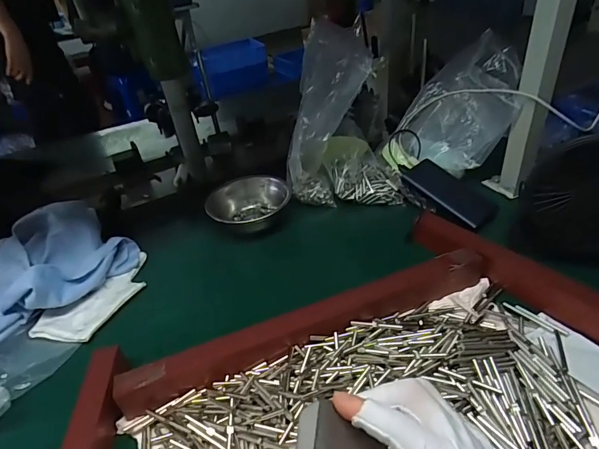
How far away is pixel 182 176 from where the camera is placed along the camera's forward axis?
2.349ft

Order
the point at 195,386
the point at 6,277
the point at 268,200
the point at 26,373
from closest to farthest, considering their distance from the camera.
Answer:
the point at 195,386
the point at 26,373
the point at 6,277
the point at 268,200

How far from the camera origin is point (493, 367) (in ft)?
1.182

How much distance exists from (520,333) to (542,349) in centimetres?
2.2

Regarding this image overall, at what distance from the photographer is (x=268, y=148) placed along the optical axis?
31.94 inches

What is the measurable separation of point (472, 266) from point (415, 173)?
19.5cm

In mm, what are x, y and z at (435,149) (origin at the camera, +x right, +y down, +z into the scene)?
(216, -118, 644)

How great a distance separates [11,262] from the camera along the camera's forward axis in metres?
0.517

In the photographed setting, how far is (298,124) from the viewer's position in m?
0.614

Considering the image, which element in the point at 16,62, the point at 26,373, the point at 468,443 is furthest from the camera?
the point at 16,62

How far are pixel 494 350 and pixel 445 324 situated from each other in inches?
1.97

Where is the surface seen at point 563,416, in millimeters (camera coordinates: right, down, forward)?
(213, 155, 328)

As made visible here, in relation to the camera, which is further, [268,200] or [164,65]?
[268,200]

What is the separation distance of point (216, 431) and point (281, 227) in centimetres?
33.2

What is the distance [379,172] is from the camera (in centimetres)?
64.9

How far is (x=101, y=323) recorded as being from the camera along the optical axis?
49.1 cm

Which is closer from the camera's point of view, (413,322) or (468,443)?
(468,443)

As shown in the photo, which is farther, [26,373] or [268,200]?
[268,200]

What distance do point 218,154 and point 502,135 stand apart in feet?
1.628

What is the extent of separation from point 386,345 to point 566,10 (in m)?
0.421

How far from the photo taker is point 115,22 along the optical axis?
59.8 centimetres

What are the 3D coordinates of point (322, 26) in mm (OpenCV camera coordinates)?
(33, -277, 571)

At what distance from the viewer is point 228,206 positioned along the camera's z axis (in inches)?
24.71
